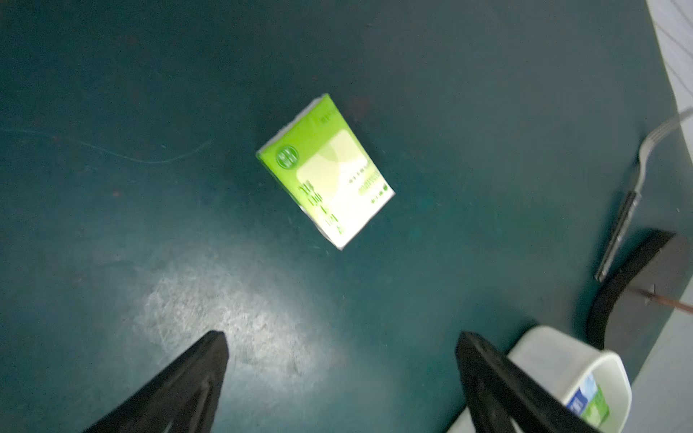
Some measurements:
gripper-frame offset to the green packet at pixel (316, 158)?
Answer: left 1.6 cm, up 5.0 cm and forward 7.5 cm
